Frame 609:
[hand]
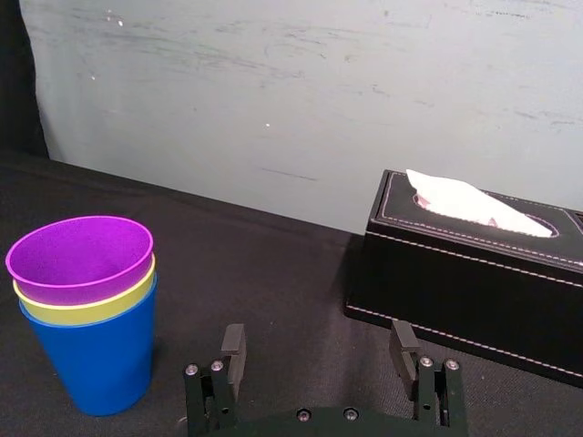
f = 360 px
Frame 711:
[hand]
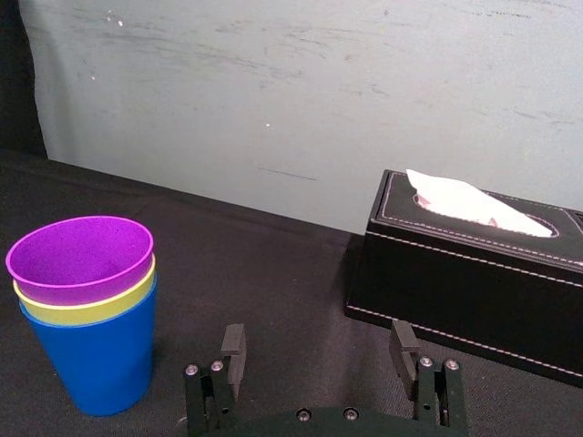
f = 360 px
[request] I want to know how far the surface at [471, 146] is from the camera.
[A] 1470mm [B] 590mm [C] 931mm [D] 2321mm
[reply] [B]
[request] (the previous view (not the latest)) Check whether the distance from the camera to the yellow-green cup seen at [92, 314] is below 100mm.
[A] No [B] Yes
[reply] [A]
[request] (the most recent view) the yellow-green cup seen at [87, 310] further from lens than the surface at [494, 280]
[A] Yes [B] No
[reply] [B]
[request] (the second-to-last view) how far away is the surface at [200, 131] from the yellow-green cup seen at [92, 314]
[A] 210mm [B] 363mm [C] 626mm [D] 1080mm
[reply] [C]
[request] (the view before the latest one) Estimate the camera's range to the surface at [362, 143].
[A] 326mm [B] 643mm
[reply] [B]
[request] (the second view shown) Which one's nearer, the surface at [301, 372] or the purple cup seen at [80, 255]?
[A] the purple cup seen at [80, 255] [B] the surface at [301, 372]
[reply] [A]
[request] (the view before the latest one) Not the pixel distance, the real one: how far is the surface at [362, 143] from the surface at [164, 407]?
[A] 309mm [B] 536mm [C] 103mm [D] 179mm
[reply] [B]
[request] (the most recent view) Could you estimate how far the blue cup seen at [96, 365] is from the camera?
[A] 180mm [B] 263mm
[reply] [A]
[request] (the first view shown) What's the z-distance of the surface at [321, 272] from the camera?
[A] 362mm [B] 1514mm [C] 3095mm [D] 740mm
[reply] [A]
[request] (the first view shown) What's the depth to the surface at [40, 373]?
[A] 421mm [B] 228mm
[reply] [B]
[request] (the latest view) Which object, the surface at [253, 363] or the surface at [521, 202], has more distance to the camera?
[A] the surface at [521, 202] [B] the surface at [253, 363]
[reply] [A]
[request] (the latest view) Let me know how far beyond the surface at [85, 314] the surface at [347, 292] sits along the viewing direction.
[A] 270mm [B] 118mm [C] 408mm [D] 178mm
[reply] [D]
